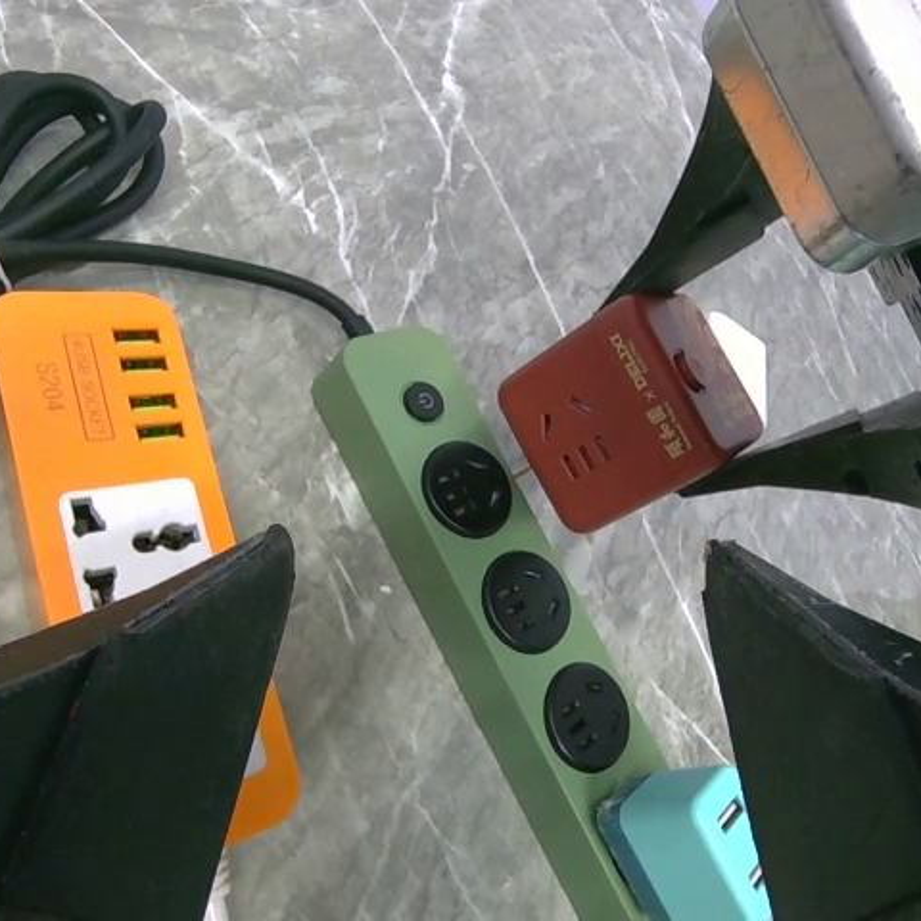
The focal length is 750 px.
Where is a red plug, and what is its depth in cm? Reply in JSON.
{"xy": [628, 407], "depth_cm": 21.6}
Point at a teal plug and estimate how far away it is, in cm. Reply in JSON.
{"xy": [691, 854], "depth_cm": 21.4}
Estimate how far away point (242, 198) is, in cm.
29.8
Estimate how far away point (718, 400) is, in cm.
22.5
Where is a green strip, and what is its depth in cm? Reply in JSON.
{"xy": [361, 386], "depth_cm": 26.0}
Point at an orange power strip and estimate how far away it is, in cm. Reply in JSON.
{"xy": [96, 451], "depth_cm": 20.2}
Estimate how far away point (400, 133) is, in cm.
36.6
